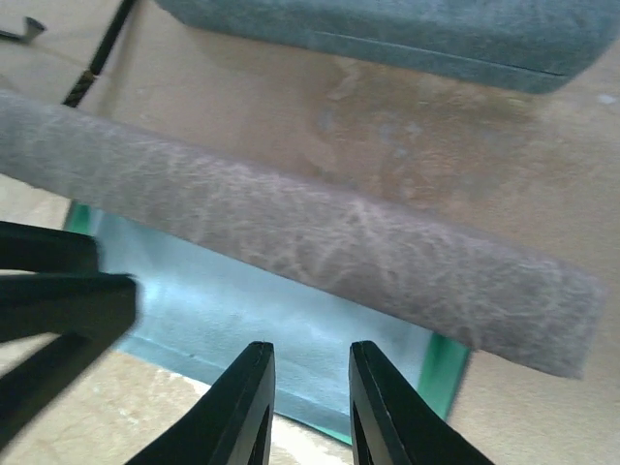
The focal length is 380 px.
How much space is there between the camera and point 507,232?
13.5cm

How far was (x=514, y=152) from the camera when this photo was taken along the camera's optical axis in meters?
0.136

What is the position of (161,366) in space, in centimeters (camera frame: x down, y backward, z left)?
(5.7, -15.8, 6.2)

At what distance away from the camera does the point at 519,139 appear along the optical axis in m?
0.136

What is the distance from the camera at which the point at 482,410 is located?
133 millimetres

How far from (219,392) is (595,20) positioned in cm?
13.2

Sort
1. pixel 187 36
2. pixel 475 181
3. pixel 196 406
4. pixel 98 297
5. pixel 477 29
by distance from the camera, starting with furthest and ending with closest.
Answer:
1. pixel 187 36
2. pixel 475 181
3. pixel 477 29
4. pixel 98 297
5. pixel 196 406

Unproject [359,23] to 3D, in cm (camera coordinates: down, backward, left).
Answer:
(-6.7, -12.2, -1.6)

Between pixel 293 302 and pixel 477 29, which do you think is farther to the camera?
pixel 293 302

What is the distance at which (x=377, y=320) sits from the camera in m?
0.140

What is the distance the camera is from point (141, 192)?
0.072 metres

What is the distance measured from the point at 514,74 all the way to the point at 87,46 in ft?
0.605

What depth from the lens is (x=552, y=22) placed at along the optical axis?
105 mm

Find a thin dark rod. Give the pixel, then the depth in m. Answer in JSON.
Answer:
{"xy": [108, 42], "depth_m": 0.168}

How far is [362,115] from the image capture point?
148mm

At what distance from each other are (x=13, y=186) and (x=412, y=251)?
0.202m

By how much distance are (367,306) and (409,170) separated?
0.091 metres

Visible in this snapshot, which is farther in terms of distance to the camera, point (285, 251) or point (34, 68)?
point (34, 68)
